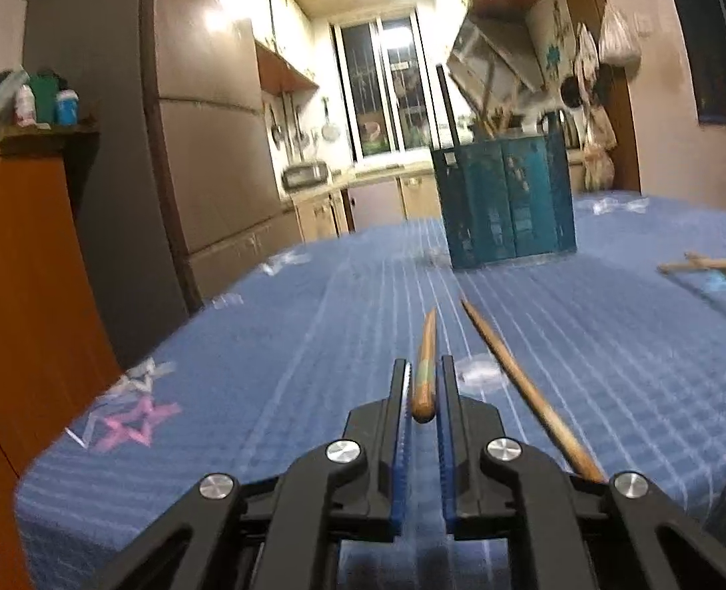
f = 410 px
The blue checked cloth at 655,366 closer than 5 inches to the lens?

Nope

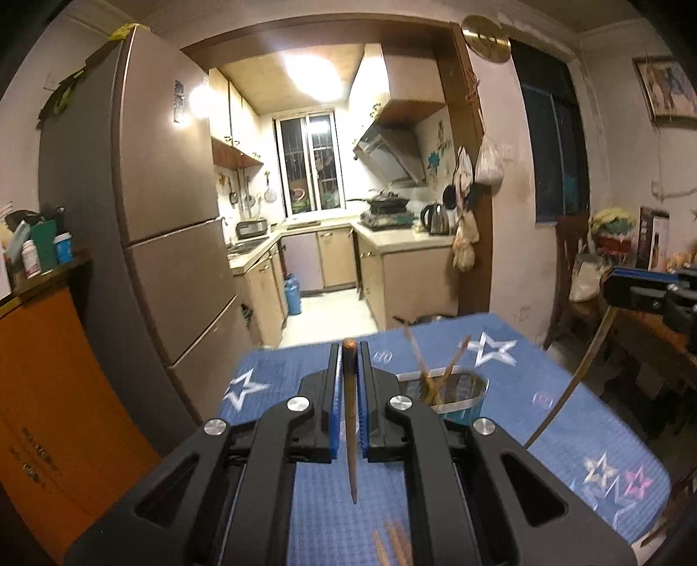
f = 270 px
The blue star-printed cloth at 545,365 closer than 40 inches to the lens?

Yep

